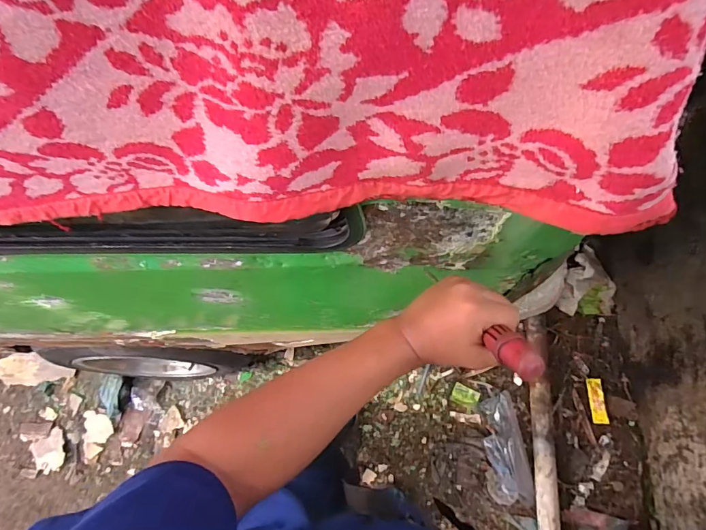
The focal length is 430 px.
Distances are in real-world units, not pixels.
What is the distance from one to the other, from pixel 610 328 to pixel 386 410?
732 mm

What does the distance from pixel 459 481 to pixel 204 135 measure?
123.7 cm

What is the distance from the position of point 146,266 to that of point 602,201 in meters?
0.48

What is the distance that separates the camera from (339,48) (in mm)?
249

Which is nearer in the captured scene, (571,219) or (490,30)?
(490,30)

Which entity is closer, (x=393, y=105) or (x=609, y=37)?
(x=609, y=37)

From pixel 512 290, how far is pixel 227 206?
39.4cm

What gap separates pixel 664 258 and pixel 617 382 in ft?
1.25

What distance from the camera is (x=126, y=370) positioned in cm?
121.5

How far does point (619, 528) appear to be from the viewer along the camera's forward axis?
112.9 cm

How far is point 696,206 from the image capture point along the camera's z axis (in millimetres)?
1043

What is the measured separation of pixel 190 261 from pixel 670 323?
47.17 inches

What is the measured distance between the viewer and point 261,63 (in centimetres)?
25.7

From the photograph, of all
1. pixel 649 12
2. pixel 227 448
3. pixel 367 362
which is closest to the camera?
pixel 649 12

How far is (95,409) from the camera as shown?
1.36m

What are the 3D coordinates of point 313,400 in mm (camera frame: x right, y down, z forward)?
(-34, 117, 375)

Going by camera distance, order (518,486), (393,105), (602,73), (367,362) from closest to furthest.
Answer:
(602,73) < (393,105) < (367,362) < (518,486)

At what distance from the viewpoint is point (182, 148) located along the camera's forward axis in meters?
0.35

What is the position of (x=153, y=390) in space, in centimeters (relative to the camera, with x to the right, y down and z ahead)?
(-62.6, 39.4, 135.4)

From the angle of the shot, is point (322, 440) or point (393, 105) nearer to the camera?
point (393, 105)

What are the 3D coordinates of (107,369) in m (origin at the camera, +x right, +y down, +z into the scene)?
(-0.672, 0.286, 1.183)

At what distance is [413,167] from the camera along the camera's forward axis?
0.33m

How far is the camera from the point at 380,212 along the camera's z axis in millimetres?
419
